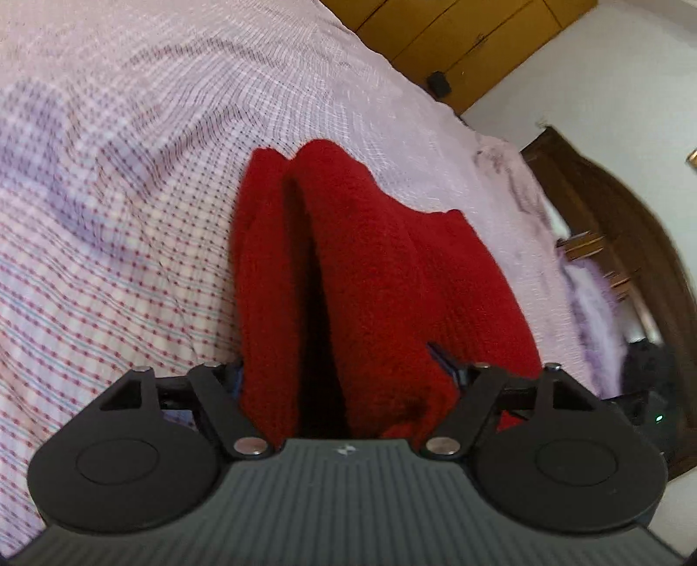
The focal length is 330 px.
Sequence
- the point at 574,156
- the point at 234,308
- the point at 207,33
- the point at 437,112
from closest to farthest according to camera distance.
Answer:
the point at 234,308, the point at 207,33, the point at 437,112, the point at 574,156

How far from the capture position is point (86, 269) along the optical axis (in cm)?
10.7

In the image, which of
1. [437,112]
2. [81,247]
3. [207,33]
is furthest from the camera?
[437,112]

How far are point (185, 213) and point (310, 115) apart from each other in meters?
0.223

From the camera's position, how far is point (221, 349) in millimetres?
138

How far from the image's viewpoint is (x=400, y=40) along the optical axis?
1.952 meters

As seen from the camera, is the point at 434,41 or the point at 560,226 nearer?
the point at 560,226

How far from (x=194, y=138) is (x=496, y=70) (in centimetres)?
285.3

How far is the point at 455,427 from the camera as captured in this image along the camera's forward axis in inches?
2.62

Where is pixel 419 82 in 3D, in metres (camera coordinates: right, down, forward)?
(0.549, -1.533, 2.236)

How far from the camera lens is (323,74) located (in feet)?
1.472

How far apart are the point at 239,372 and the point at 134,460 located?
5.5 cm

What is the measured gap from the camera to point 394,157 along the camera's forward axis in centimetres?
42.2

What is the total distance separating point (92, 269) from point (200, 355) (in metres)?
0.063

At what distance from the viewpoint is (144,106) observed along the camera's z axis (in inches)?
6.06

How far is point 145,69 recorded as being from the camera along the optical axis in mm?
176

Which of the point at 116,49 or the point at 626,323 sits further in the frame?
the point at 626,323

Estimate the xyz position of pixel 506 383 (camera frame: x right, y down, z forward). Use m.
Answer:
(0.048, 0.034, 0.088)

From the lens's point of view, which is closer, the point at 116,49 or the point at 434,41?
the point at 116,49

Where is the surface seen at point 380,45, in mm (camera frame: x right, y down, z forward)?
(223, -1700, 1981)

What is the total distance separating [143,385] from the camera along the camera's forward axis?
0.077 meters

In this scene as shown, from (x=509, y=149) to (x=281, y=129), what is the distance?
4.483 ft
